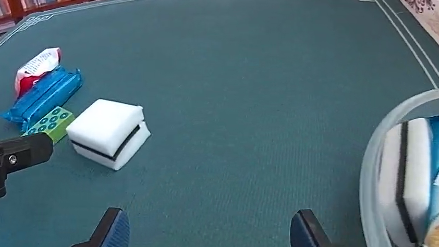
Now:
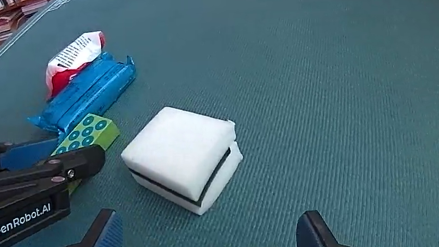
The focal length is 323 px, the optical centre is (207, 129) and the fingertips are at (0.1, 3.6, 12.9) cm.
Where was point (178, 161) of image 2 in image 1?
[101, 129]
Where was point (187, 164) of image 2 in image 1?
[107, 130]
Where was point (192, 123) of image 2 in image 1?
[114, 106]
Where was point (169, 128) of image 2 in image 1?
[98, 110]
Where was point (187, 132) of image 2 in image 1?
[110, 111]
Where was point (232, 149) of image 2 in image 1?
[141, 126]
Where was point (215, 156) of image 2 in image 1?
[127, 128]
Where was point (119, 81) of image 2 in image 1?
[69, 86]
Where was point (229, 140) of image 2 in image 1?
[138, 120]
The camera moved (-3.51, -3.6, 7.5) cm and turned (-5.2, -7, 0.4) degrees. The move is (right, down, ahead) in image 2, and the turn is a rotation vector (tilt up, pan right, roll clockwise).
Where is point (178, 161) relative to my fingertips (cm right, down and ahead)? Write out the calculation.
Same point in image 1: (101, 129)
Lens distortion: small
With the camera's turn undone = (101, 129) rotated by (5.2, 7, -0.4) degrees = (143, 101)
Shift in y = 101 - 161 = -60 px
Pixels from centre = 101 - 129 = -28 px
Depth = (focal length * move down - pixels from centre * move ahead) / shift = (323 * (-3.6) - (-28) * 7.5) / (-60) = (-1162.8 - (-210)) / (-60) = -952.8 / (-60) = 15.9 cm
Right of the camera = (x - centre x) * depth / focal length = (178 - 207) * 15.9 / 323 = -1.4 cm
Down from the camera = (y - centre y) * depth / focal length = (161 - 129) * 15.9 / 323 = 1.6 cm
Offset = (right, down, depth) - fingertips = (-1.4, 1.6, 15.9) - (0.1, 3.6, 12.9) = (-1.5, -2.0, 3.0) cm
Would the fingertips close on that exact spot? no
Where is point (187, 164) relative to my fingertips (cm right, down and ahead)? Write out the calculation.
Same point in image 1: (107, 130)
Lens distortion: small
With the camera's turn undone = (107, 130) rotated by (5.2, 7, -0.4) degrees = (149, 102)
Shift in y = 102 - 164 = -62 px
Pixels from centre = 102 - 129 = -27 px
Depth = (focal length * move down - pixels from centre * move ahead) / shift = (323 * (-3.6) - (-27) * 7.5) / (-62) = (-1162.8 - (-202.5)) / (-62) = -960.3 / (-62) = 15.5 cm
Right of the camera = (x - centre x) * depth / focal length = (187 - 207) * 15.5 / 323 = -1.0 cm
Down from the camera = (y - centre y) * depth / focal length = (164 - 129) * 15.5 / 323 = 1.7 cm
Offset = (right, down, depth) - fingertips = (-1.0, 1.7, 15.5) - (0.1, 3.6, 12.9) = (-1.1, -1.9, 2.6) cm
Would the fingertips close on that exact spot? no
